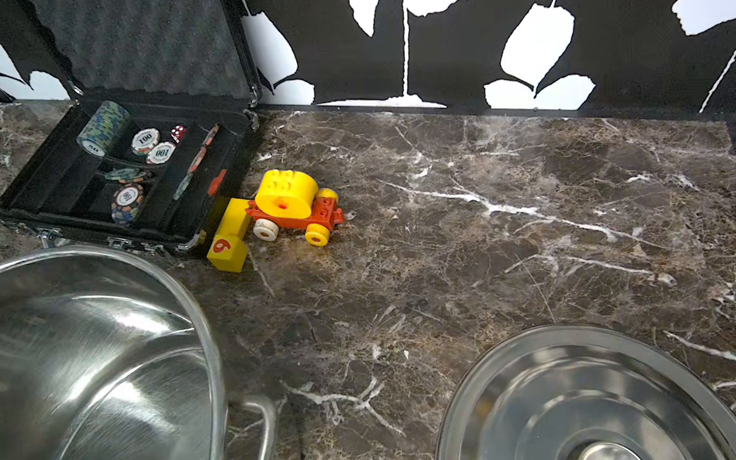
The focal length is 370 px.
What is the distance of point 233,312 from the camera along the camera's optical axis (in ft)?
1.326

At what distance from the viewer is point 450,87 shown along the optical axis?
536mm

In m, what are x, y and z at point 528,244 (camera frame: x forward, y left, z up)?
(0.399, -0.179, -0.017)

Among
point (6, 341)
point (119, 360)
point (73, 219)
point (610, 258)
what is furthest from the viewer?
point (73, 219)

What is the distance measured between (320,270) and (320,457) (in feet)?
0.592

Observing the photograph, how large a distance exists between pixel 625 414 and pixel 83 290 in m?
0.441

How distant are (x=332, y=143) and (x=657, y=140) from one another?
414mm

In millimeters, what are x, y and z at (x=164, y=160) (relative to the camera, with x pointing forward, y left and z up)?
(527, 276, 84)

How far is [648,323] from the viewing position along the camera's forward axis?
1.101 feet

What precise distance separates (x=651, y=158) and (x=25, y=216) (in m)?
0.767

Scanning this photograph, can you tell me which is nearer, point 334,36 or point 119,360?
point 119,360

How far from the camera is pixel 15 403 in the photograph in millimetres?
289

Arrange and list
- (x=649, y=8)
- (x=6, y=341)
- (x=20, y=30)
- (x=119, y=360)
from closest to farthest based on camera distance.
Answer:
(x=6, y=341) < (x=119, y=360) < (x=649, y=8) < (x=20, y=30)

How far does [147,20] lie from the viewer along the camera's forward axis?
19.30 inches

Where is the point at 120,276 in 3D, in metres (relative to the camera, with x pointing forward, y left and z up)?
(0.266, 0.174, -0.032)

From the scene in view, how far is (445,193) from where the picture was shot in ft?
1.481

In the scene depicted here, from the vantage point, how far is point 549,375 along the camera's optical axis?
0.316 meters

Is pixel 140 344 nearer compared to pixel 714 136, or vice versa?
pixel 140 344

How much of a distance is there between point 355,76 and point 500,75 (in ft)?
0.665

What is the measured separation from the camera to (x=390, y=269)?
15.98 inches

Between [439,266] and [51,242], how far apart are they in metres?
0.468

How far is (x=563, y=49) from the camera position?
0.465 metres

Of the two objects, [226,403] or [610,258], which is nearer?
[226,403]
